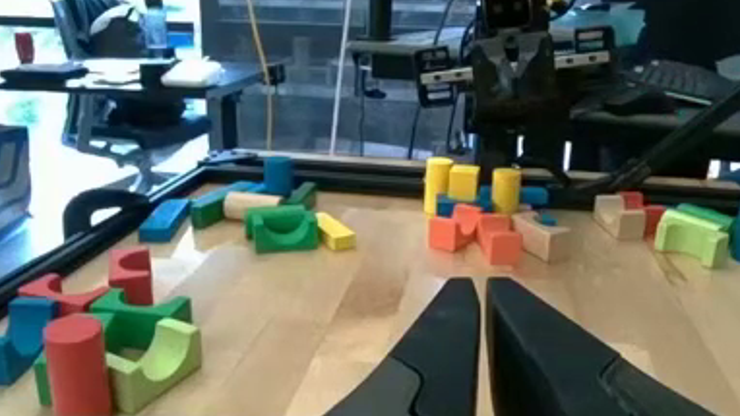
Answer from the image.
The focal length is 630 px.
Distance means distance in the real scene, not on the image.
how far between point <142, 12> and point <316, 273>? 2457 millimetres
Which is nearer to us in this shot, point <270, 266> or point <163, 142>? point <270, 266>
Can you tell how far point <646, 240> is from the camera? 636 millimetres
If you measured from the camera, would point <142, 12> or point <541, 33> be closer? point <541, 33>
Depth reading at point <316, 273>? 560 millimetres
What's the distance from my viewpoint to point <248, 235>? 622 millimetres
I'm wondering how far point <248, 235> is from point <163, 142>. 2431 millimetres
